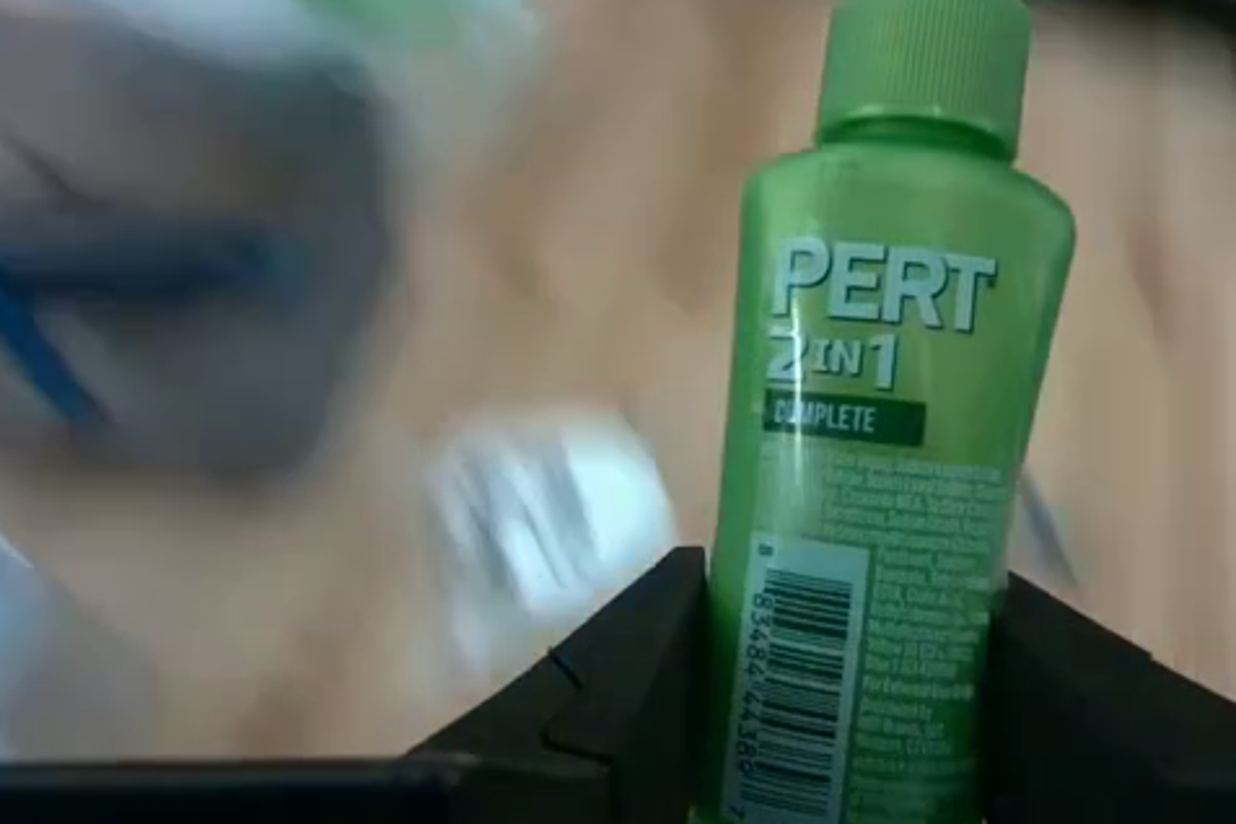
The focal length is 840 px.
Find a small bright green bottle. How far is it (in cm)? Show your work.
Position in the image: (890, 459)
Edges: (726, 421), (1028, 450)
Span in pixels = √((1028 - 726)² + (450 - 421)²) = 303 px
True span ≈ 3.2 cm
Distance = focal length · true span / span in pixels = 840 · 3.2 / 303 = 8.9 cm
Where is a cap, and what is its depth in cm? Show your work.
Position in the image: (928, 29)
Edges: (827, 50), (1023, 69)
Span in pixels = √((1023 - 827)² + (69 - 50)²) = 197 px
True span ≈ 2.1 cm
Distance = focal length · true span / span in pixels = 840 · 2.1 / 197 = 9.0 cm
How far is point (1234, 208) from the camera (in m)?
0.438
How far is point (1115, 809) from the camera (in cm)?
6.3
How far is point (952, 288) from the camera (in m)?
0.082
